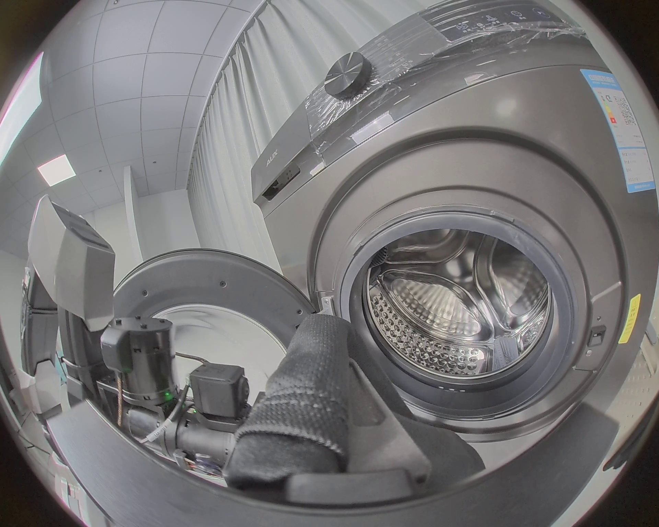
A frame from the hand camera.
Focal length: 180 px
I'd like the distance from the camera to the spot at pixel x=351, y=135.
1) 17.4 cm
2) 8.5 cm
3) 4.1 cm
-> 1) 17.4 cm
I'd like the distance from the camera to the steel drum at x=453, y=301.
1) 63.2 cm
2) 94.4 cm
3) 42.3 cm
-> 3) 42.3 cm
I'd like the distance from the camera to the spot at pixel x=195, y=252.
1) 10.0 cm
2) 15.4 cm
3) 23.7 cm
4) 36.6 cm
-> 3) 23.7 cm
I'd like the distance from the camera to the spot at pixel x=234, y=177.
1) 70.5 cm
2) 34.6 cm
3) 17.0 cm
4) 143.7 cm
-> 4) 143.7 cm
